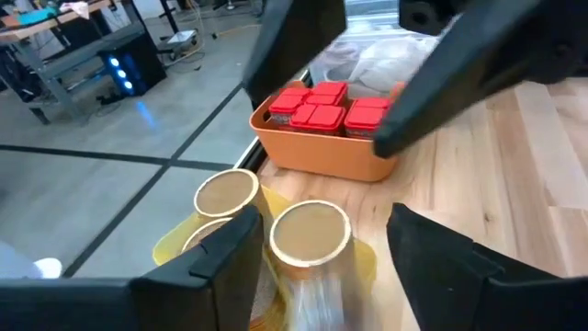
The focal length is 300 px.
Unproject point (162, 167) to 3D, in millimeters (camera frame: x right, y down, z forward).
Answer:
(-947, -7, 2086)

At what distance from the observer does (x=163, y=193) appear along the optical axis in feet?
6.098

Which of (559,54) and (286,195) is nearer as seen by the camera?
(559,54)

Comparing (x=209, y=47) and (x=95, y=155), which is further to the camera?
(x=209, y=47)

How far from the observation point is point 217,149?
6.996ft

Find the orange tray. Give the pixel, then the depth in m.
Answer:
[316,157], 0.385 m

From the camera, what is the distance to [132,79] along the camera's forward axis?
10.534 ft

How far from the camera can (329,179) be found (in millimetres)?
415

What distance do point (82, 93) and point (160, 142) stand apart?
5.899 ft

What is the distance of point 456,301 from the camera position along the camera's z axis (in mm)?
66

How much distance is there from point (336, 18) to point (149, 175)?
2190 millimetres

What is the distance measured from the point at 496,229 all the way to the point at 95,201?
2.244 metres

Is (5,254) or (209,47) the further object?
(209,47)

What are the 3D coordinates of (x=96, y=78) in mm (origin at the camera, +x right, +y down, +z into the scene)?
(-2161, -975, 3185)

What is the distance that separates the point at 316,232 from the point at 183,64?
13.304ft

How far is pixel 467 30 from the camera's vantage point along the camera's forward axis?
81 mm

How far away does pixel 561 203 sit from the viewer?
0.319m

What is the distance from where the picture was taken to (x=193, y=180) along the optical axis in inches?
74.71
